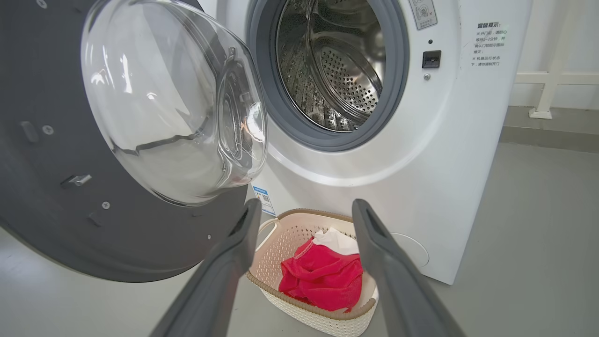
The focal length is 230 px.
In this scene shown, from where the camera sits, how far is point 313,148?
557 millimetres

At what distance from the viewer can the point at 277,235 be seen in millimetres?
631

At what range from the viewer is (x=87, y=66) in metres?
0.212

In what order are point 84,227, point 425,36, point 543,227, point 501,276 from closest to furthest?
point 84,227, point 425,36, point 501,276, point 543,227

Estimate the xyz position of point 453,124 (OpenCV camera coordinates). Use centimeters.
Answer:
(23.0, -9.6, 33.4)

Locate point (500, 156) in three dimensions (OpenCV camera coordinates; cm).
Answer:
(81.7, -13.5, 90.2)

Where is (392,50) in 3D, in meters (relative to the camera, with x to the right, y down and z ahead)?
(0.143, -0.210, 0.342)

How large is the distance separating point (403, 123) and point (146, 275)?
44.1cm

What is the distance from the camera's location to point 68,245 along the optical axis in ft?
0.665

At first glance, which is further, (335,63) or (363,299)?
(335,63)

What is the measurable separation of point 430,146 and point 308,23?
64.0cm

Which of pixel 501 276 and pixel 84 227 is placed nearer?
pixel 84 227

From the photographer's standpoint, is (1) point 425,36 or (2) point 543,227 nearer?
(1) point 425,36

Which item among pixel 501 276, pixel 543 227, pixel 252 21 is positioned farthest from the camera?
pixel 543 227

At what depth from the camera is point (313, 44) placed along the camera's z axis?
0.806 m

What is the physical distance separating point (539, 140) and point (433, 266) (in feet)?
2.864

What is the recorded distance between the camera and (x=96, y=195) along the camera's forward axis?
21.8 cm

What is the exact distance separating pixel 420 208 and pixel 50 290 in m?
1.213

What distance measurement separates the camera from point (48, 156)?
18.5 centimetres

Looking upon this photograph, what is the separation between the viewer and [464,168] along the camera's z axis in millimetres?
360

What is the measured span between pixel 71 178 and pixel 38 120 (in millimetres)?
51

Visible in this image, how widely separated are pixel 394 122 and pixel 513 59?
173 mm

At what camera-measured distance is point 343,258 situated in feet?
1.592
